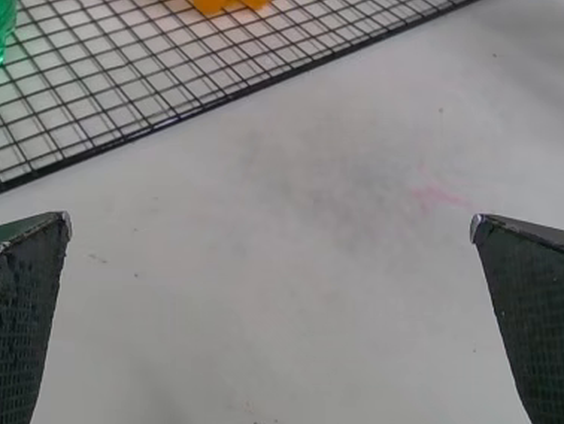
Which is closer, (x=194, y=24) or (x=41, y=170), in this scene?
(x=41, y=170)

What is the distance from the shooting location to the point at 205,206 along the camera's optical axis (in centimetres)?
21.1

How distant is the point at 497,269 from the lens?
3.94 inches

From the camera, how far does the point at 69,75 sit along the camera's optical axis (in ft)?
0.806

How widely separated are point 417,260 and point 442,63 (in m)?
0.118

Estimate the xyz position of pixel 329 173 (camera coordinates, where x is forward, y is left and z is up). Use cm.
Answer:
(23.1, -1.8, 1.5)

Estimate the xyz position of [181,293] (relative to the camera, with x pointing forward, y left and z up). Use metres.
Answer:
(0.188, 0.033, -0.026)

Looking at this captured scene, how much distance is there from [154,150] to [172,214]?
0.033 meters

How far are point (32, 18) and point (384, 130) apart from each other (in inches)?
6.80

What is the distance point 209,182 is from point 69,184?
0.052m

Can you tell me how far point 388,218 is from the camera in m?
0.221

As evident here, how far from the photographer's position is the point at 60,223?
95 millimetres

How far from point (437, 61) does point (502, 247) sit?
8.11 inches

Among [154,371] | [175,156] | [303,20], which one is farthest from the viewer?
[303,20]

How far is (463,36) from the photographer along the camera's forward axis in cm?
30.0

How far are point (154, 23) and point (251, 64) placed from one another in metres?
0.054

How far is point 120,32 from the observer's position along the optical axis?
268mm

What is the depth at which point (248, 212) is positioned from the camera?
0.213 m

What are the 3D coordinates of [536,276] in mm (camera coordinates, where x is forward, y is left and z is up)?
(88, -36, -9)

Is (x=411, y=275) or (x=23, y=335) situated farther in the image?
(x=411, y=275)

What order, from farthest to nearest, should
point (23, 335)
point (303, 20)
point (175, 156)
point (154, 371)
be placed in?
point (303, 20) > point (175, 156) > point (154, 371) > point (23, 335)

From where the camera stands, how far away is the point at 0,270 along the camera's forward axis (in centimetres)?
7.1

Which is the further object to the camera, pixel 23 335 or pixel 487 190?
pixel 487 190
